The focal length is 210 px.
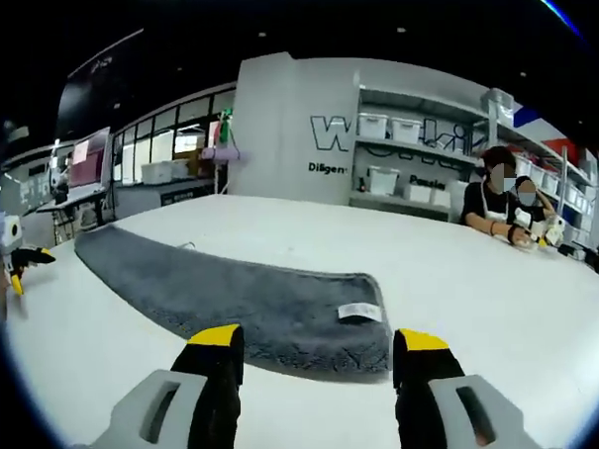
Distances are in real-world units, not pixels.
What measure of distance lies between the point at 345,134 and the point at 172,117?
401.2 centimetres

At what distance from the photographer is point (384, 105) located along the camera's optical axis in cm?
211.0

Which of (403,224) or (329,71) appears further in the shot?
(329,71)

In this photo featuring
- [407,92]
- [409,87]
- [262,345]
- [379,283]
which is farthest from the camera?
[409,87]

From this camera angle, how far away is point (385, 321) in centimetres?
19.8

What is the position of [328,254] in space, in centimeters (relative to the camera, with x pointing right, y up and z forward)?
(5.8, -6.1, 41.7)

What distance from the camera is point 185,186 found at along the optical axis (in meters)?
2.232

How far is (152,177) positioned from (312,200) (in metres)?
2.027

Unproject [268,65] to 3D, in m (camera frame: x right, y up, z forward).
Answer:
(-0.477, 2.255, 2.317)

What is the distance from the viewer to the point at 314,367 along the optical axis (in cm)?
14.8

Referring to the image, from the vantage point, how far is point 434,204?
1783mm

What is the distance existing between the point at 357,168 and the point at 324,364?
2521 mm

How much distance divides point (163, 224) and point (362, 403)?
2.200ft

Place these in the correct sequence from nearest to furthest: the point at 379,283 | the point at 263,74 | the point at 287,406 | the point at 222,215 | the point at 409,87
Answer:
the point at 287,406, the point at 379,283, the point at 222,215, the point at 409,87, the point at 263,74

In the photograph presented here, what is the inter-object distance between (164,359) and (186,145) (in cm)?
468.3

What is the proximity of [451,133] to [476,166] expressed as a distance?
0.542 m

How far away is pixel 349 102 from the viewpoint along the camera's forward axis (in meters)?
2.286

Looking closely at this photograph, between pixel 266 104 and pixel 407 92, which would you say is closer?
pixel 407 92

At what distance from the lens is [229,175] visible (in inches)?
110.40

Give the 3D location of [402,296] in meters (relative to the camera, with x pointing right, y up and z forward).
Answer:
(0.153, -0.106, 0.272)

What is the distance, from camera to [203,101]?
134.94 inches

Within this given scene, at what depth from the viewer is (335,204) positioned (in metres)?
2.641

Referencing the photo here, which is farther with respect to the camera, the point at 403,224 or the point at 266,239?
the point at 403,224
